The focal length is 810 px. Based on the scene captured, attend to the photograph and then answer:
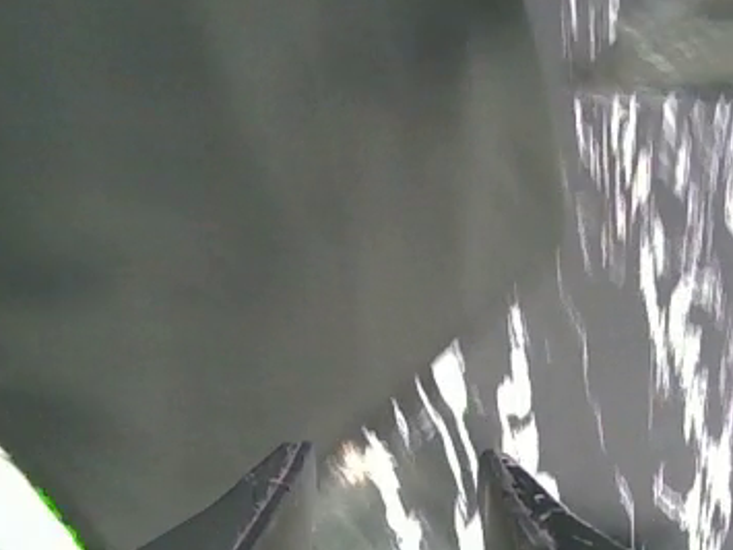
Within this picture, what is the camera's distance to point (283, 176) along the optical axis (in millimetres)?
255

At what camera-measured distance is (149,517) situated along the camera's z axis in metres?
0.226

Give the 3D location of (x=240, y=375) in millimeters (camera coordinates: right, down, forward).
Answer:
(-38, 30, 243)

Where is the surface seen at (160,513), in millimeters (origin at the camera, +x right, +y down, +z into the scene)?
(-59, 68, 228)

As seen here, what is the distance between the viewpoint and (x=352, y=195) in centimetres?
27.2

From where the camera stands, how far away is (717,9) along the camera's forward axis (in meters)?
0.224

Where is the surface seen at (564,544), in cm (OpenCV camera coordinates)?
(2.4, 3.3, 9.4)

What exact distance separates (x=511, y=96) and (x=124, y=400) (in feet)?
0.650

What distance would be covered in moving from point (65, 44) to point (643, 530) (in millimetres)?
376

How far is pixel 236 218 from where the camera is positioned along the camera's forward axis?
244mm

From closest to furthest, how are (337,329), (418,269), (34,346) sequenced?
(34,346), (337,329), (418,269)

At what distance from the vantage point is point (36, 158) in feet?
0.692

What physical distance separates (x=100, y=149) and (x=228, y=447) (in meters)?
0.091

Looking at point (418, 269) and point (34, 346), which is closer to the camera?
point (34, 346)

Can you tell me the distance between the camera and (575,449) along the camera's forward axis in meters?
0.390

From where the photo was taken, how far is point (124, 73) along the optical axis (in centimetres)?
22.5

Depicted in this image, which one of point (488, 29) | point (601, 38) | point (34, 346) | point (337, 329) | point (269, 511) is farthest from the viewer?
point (601, 38)

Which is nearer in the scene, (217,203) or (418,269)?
(217,203)

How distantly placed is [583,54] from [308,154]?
6.91 inches

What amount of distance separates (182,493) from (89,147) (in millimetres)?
99

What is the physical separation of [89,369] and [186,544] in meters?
0.134

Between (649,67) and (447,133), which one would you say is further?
(447,133)

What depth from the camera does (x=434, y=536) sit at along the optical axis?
13.19 inches
